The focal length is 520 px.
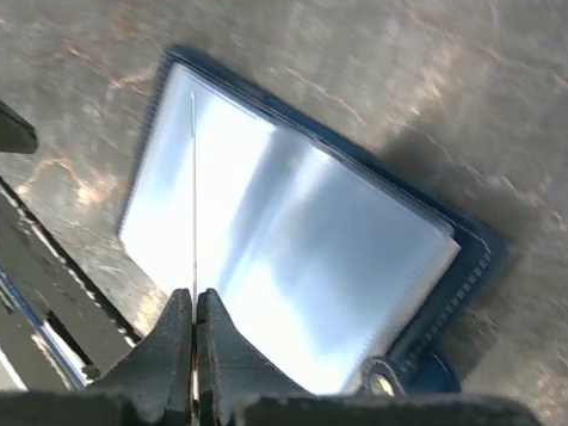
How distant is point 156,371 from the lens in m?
0.08

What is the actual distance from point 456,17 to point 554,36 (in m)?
0.03

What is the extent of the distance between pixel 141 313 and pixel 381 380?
14.9 centimetres

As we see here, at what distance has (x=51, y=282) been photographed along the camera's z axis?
313 millimetres

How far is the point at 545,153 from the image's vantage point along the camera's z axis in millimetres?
160

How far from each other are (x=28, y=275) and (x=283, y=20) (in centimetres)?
24.5

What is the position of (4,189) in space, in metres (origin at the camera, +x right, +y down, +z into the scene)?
(-0.196, -0.017, 0.337)

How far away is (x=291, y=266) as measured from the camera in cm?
19.5

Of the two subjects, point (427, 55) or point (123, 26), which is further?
point (123, 26)

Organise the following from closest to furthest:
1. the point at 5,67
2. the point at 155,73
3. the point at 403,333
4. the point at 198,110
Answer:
the point at 403,333, the point at 198,110, the point at 155,73, the point at 5,67

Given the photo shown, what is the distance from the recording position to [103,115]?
0.876 feet

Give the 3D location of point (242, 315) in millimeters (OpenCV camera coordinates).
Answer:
(-17, 42, 210)

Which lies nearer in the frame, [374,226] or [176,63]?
[374,226]

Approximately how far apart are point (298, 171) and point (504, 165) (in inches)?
2.54

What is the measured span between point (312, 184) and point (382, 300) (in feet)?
0.15

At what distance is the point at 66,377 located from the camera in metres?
0.31

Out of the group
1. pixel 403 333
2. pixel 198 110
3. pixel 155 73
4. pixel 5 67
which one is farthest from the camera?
pixel 5 67

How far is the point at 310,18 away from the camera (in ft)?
0.64

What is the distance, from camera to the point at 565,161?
0.520 ft

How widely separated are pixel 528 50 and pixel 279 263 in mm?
102

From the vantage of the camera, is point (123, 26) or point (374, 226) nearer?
point (374, 226)

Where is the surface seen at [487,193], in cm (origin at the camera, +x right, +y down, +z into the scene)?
(6.1, -0.6, 17.0)

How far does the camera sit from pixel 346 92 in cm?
19.1
